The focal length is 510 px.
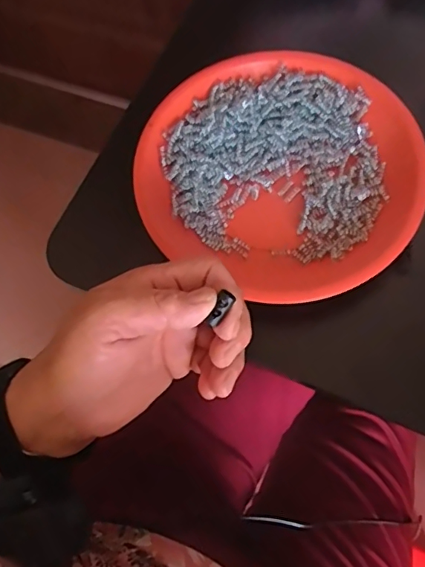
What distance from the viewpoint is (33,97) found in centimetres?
143.0

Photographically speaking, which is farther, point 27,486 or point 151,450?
point 151,450

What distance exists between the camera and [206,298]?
25.4cm

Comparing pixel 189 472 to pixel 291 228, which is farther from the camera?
pixel 189 472

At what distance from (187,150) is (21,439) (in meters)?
0.22

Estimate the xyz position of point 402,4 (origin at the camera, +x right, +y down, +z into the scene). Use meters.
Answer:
(0.171, -0.250, 0.452)

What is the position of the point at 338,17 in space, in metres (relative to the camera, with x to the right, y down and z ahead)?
(0.115, -0.243, 0.461)

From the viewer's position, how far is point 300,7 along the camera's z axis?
453mm

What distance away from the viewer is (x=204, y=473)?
46.1 centimetres

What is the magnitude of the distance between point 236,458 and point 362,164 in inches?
11.29

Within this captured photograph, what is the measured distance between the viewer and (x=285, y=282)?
325 mm

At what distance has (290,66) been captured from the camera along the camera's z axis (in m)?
0.38

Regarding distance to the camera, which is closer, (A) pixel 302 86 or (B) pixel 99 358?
(B) pixel 99 358

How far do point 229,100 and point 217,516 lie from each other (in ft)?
1.14

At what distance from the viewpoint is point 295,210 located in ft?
1.18

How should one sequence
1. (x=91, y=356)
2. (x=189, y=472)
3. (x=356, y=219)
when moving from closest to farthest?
(x=91, y=356) < (x=356, y=219) < (x=189, y=472)

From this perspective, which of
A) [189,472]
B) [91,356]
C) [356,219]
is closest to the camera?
[91,356]

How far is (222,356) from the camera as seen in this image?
0.869 ft

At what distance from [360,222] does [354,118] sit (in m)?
0.08

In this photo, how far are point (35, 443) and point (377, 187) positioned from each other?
270 millimetres

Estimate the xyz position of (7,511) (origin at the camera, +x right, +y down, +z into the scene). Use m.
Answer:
(-0.104, 0.116, 0.263)

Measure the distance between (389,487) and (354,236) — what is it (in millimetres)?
291

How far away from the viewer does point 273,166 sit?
1.213ft
